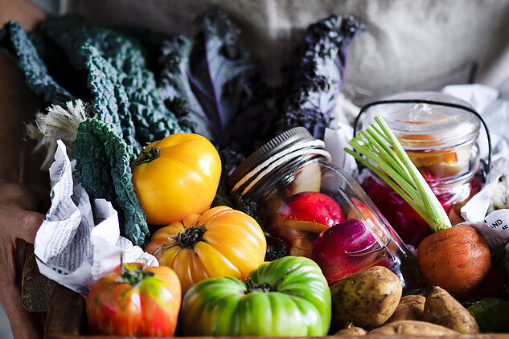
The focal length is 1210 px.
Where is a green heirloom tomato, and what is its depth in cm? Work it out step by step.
Location: (260, 302)
Endpoints: (180, 312), (329, 293)
Size in pixels = sqrt((329 - 180)^2 + (312 - 293)^2) = 150 px
Real size: about 10.0 cm
Depth = focal length * real size / size in pixels = 1210 * 10.0 / 150 = 80.7 cm
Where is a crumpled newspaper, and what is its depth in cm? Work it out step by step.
Location: (80, 233)
Endpoints: (57, 140), (96, 279)
Size in pixels = sqrt((96 - 57)^2 + (279 - 140)^2) = 144 px
Real size: about 10.1 cm
Depth = focal length * real size / size in pixels = 1210 * 10.1 / 144 = 84.9 cm
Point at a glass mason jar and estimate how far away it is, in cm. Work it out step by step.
Location: (318, 208)
Endpoints: (251, 155), (419, 284)
Size in pixels = sqrt((419 - 251)^2 + (284 - 155)^2) = 212 px
Real size: about 16.1 cm
Depth = focal length * real size / size in pixels = 1210 * 16.1 / 212 = 91.9 cm
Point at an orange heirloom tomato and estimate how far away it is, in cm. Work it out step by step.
Location: (211, 246)
Endpoints: (145, 251), (265, 241)
Size in pixels = sqrt((265 - 145)^2 + (251 - 241)^2) = 120 px
Real size: about 8.6 cm
Depth = focal length * real size / size in pixels = 1210 * 8.6 / 120 = 86.7 cm
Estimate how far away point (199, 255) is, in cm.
85.5
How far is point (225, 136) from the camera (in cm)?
107.1
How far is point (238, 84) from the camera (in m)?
1.096
